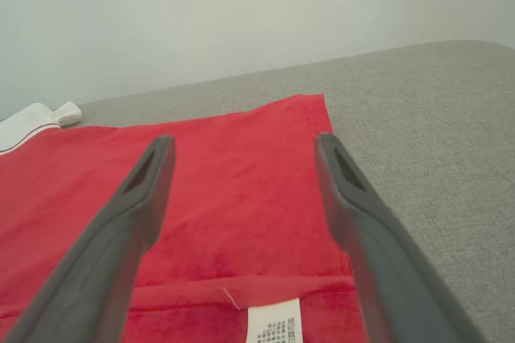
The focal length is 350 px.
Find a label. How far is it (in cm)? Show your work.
Pixel: (273, 334)
Edges: (247, 331), (302, 331)
Size in pixels = 302 - 247 = 55 px
True size ≈ 2.6 cm
Distance from the camera = focal length · true size / size in pixels = 350 · 2.6 / 55 = 16.5 cm
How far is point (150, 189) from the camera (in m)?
0.090
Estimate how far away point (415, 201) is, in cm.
22.9
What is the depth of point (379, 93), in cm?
35.4
